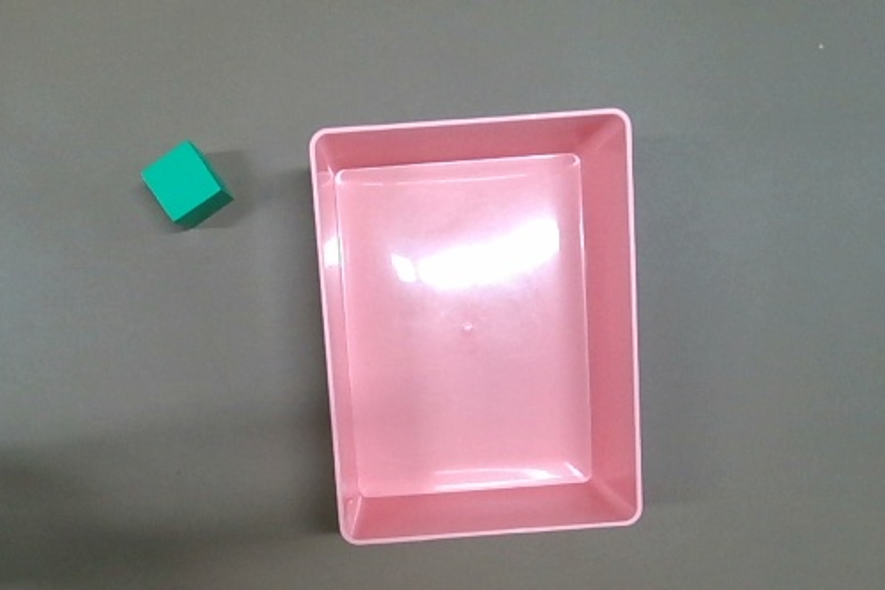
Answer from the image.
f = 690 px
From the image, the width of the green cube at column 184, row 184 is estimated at 5.2 centimetres.
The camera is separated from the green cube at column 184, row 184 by 56.8 centimetres.
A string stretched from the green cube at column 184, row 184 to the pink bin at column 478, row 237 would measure 25.6 centimetres.
